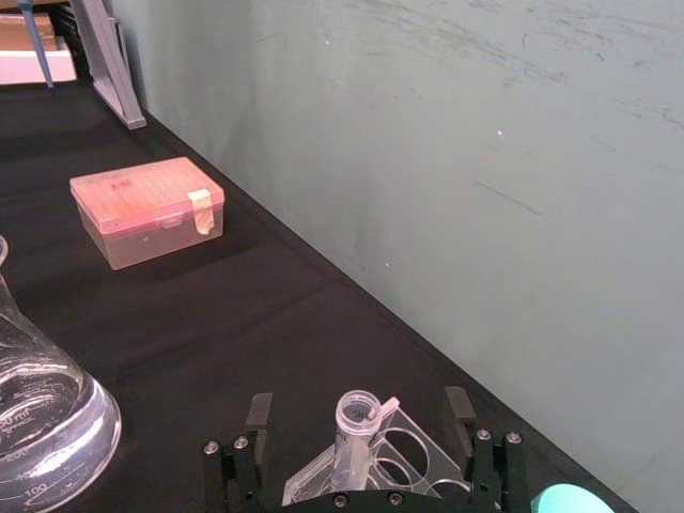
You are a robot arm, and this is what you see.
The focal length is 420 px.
The camera sees point (524, 227) at a depth of 65.1 cm.
The estimated depth of point (172, 204) from the camera is 38.5 cm.
The image puts point (89, 306) at a depth of 34.7 cm.
The scene depth at point (239, 171) is 122.8 cm.
Measured point to point, point (524, 227) and point (269, 230) are 40.9 cm apart.
